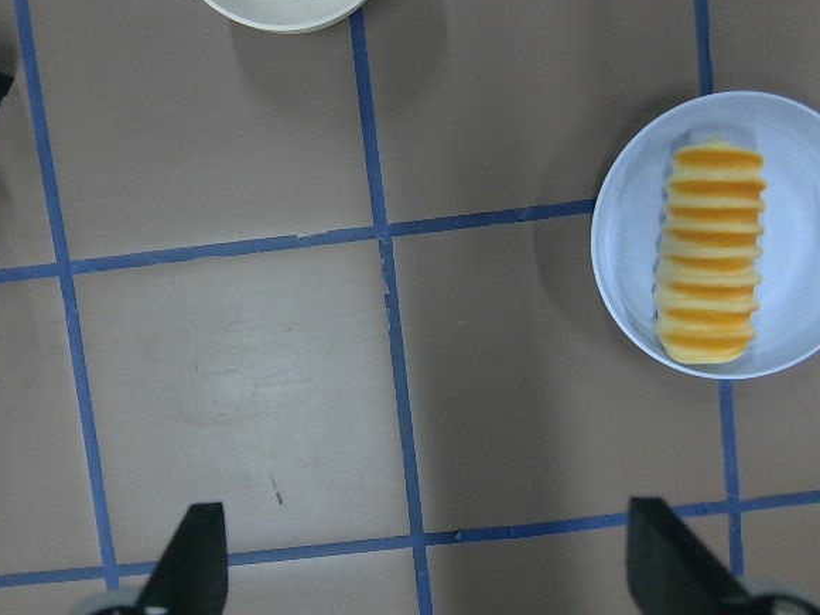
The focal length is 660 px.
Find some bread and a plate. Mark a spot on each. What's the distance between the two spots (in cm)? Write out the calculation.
Bread: at (709, 279), depth ≈ 43.6 cm
Plate: at (771, 123), depth ≈ 45.9 cm
Gap across the image ≈ 12.3 cm
Depth gap = 45.9 - 43.6 = 2.3 cm
Total distance = √(gap across the image² + depth gap²) = √(12.3² + 2.3²) = 12.5 cm
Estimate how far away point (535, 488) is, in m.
0.50
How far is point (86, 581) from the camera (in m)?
0.51
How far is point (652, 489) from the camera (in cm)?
49.7
